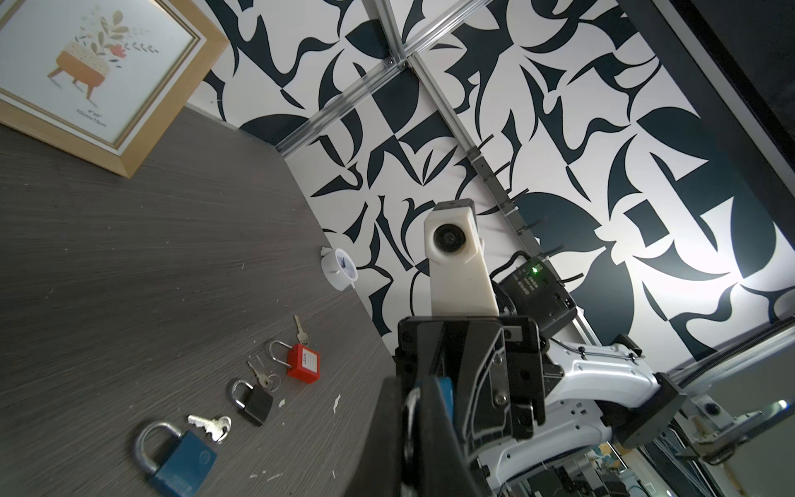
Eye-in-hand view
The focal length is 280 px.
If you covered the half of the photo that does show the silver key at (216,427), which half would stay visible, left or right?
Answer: right
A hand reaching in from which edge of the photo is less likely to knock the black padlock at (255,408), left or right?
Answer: right
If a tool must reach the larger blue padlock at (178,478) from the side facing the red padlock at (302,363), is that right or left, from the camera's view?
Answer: right
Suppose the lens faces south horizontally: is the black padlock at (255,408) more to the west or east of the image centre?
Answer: east
